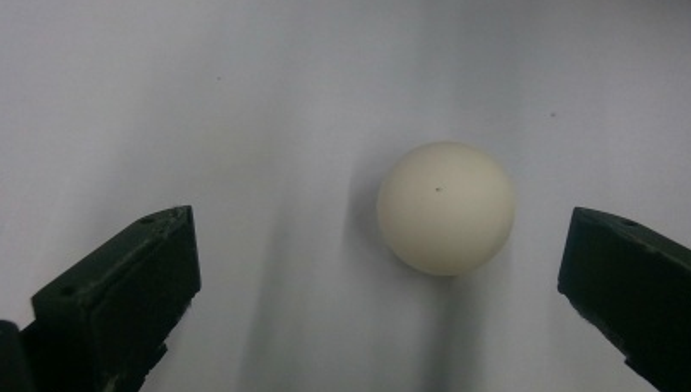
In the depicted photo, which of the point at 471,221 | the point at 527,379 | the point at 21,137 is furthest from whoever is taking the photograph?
the point at 21,137

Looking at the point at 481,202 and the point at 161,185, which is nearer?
the point at 481,202

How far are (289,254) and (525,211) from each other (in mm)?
86

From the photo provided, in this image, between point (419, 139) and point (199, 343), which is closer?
point (199, 343)

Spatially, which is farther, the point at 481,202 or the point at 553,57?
the point at 553,57

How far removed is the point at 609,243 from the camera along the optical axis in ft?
0.225

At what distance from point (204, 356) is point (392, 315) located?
2.43 inches

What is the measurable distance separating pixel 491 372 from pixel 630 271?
66 millimetres

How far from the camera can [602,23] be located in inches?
6.37

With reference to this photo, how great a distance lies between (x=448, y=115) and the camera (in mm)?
146

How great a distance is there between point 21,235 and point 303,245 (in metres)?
0.100

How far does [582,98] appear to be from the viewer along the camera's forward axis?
0.149m

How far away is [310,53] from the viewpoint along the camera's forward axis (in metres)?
0.155

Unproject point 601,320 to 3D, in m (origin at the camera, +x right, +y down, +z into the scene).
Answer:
(0.051, 0.025, 0.073)

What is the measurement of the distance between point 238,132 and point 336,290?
0.070m

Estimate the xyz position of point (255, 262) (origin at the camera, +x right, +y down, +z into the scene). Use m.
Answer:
(-0.031, 0.023, 0.127)

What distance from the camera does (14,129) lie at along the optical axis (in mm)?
143

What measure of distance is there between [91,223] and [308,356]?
3.55 inches

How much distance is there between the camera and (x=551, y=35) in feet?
0.523

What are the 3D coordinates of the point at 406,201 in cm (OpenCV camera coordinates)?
(1.6, 0.1, 10.0)

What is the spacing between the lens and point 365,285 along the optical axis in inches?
4.92

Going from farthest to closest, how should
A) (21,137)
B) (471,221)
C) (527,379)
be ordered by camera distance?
(21,137) > (527,379) > (471,221)

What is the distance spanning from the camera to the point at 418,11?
162mm
